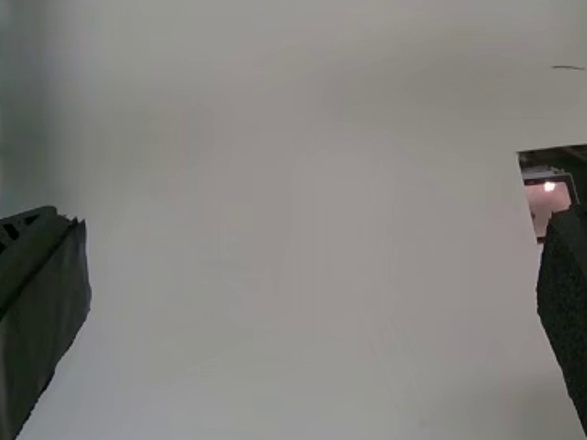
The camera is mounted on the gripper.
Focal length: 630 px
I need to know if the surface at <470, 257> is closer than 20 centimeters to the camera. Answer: No.
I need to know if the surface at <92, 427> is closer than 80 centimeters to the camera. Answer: Yes.
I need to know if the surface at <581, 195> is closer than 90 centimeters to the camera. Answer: Yes.
